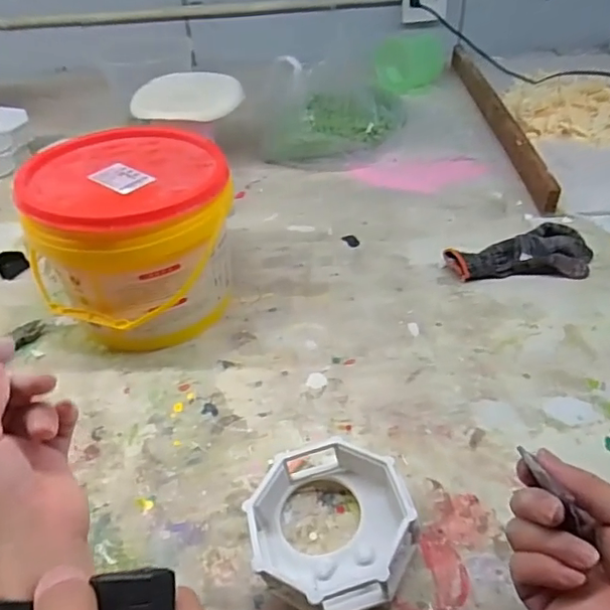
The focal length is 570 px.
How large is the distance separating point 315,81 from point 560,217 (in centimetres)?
69.7

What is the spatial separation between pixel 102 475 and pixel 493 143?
2.475 ft

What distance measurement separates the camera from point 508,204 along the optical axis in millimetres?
782

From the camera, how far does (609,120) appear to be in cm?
89.1

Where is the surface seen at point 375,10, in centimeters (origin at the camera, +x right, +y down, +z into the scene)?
(14.7, -60.8, 117.8)

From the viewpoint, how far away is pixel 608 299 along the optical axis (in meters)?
0.632

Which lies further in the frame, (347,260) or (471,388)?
(347,260)

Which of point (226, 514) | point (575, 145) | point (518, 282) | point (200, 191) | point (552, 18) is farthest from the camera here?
point (552, 18)

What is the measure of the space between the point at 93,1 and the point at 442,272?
1.028m

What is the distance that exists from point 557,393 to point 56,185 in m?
0.517

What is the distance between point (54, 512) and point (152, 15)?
1.204 metres

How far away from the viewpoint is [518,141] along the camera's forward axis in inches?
32.41

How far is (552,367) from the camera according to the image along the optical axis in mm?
556

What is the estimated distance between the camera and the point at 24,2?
4.030ft

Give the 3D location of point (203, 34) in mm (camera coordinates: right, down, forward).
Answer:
(-222, -593, 1252)

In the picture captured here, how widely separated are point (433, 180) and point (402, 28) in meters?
0.517

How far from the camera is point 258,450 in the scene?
501 millimetres

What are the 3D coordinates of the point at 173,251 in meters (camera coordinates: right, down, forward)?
(-0.120, -0.049, 0.520)

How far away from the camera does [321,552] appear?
0.429 m

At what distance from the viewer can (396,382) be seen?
55.3cm

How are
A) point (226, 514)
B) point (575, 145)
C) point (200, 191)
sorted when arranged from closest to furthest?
point (226, 514), point (200, 191), point (575, 145)

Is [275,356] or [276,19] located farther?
[276,19]

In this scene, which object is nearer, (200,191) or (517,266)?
(200,191)
